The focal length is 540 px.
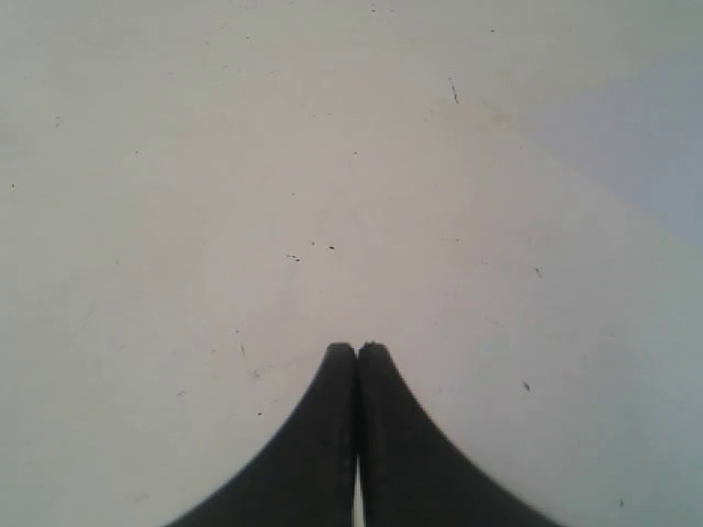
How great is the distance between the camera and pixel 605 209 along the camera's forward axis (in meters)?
0.350

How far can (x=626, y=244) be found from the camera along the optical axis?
1.073 ft

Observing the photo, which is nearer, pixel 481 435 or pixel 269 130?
pixel 481 435

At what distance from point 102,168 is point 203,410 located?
219mm

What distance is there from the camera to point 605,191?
1.190ft

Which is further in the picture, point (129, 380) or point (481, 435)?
point (129, 380)

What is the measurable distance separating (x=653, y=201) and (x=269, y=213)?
0.249 meters

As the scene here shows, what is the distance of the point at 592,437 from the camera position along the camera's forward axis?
242mm

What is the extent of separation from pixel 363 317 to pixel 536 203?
0.486 feet

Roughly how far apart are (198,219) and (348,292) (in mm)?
116

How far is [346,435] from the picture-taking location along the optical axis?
8.2 cm

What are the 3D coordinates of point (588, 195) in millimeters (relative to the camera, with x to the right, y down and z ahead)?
(158, -28, 360)

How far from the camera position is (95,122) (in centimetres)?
43.6

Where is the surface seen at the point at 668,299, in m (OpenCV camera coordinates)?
(0.173, 0.033, 0.297)

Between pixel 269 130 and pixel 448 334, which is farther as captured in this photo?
pixel 269 130

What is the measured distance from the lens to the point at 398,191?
36.7cm

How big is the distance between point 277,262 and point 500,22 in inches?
15.27

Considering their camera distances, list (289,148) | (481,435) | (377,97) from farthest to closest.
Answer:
(377,97) > (289,148) > (481,435)

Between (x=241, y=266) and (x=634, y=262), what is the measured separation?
0.229 meters

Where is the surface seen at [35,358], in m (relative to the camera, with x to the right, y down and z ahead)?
(-0.158, 0.060, 0.275)

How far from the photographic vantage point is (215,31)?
55.4 cm

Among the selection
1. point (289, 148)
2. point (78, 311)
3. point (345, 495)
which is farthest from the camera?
point (289, 148)

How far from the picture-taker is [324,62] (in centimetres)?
50.3
